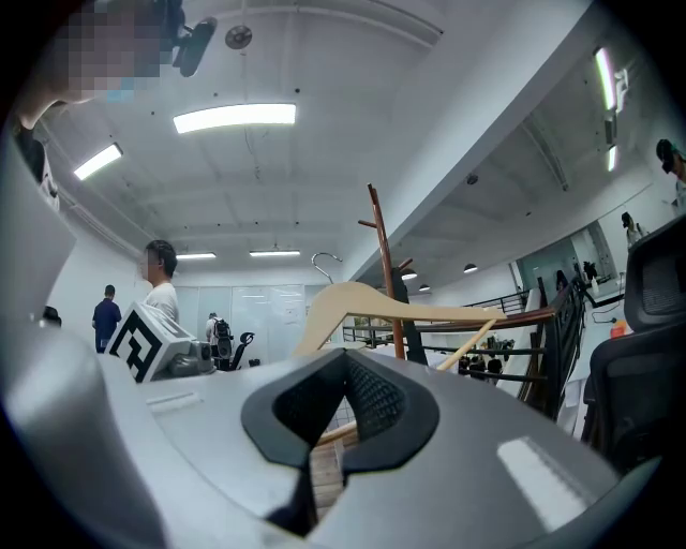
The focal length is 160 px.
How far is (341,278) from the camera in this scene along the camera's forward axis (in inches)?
190.13

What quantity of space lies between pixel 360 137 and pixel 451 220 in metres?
3.13

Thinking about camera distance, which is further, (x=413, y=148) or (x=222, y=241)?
(x=222, y=241)

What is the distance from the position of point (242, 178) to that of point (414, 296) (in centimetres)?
726.2

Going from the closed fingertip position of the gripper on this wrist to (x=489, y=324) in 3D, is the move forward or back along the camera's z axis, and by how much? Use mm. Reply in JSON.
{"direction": "forward", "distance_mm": 72}

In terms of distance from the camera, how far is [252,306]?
407.5 centimetres

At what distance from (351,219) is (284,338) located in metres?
3.50

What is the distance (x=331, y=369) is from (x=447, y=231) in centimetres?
517.3

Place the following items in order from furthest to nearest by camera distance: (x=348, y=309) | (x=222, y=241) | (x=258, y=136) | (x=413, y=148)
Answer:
(x=222, y=241)
(x=258, y=136)
(x=413, y=148)
(x=348, y=309)

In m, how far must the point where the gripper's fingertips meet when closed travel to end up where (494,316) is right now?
0.23

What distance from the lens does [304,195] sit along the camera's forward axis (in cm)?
306.7

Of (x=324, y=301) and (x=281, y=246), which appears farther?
(x=281, y=246)

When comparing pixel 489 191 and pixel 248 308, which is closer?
pixel 489 191

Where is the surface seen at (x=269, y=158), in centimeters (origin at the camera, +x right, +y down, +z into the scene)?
(-124.2, -182.4, 214.3)

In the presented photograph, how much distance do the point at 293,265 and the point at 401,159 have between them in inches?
159.59

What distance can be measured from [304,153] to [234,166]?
1.25 meters

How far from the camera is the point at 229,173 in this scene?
2215 mm

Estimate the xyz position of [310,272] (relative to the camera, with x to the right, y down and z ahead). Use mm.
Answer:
(-1112, 38, 4844)

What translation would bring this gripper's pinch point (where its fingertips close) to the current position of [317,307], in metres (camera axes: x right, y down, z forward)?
(-0.028, -0.010, 0.084)

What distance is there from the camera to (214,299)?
12.651ft

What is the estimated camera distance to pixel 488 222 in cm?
360.5

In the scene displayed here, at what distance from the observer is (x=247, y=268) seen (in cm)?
442.1

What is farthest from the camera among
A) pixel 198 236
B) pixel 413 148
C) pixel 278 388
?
pixel 198 236

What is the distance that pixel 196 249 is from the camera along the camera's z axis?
3.79m

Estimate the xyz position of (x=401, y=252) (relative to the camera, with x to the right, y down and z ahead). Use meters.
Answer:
(1.780, -0.625, 5.116)

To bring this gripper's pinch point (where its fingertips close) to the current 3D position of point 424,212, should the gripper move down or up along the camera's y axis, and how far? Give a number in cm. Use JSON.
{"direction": "up", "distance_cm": 67.2}

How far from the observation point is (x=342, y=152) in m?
2.22
